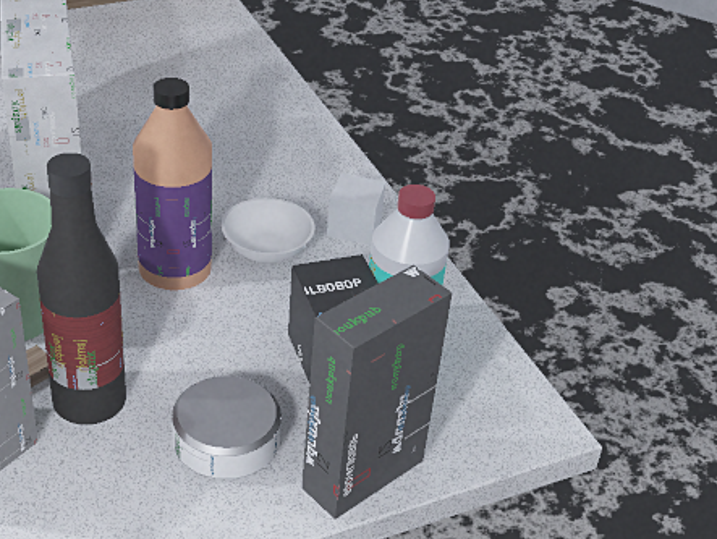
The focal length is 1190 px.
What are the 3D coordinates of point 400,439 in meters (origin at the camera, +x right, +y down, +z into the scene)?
(0.032, 0.128, 0.893)

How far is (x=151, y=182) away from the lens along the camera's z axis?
100.4cm

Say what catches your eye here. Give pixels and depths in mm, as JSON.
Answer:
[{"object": "cup", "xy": [4, 232], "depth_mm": 1014}, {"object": "can", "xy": [225, 428], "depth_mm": 904}, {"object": "bottle", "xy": [173, 191], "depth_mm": 1006}, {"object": "box", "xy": [373, 389], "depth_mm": 823}]

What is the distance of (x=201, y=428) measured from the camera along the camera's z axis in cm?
90.2

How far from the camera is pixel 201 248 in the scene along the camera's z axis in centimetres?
106.1

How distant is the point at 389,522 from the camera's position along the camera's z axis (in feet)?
2.965

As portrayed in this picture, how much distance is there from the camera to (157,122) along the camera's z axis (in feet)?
3.234

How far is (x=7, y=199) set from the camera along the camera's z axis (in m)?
0.999

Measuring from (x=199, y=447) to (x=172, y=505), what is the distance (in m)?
0.048

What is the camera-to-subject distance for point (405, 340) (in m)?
0.819

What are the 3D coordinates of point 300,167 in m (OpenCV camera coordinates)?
(-0.061, -0.107, 1.243)

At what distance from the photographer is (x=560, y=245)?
2.478 metres
